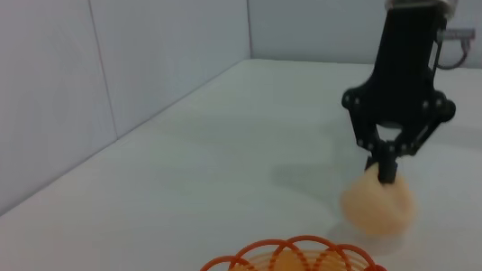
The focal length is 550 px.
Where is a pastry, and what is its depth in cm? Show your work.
Position in the image: (377, 208)
Endpoints: (356, 180), (405, 229)
Size in pixels = sqrt((405 - 356)^2 + (229 - 180)^2) = 69 px
Real size ≈ 5.4 cm
Distance = focal length * real size / size in pixels = 550 * 5.4 / 69 = 43.0 cm
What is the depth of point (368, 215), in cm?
43.2
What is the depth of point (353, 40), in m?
0.90
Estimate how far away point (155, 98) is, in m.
0.73
